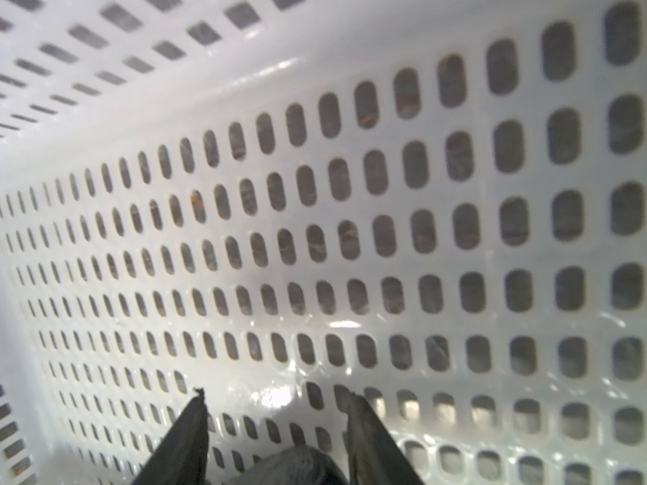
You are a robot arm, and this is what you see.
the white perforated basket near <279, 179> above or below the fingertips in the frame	Above.
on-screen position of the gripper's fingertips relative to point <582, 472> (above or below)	Above.
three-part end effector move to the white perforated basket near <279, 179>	0.2 cm right; 5.7 cm up; 2.9 cm forward.
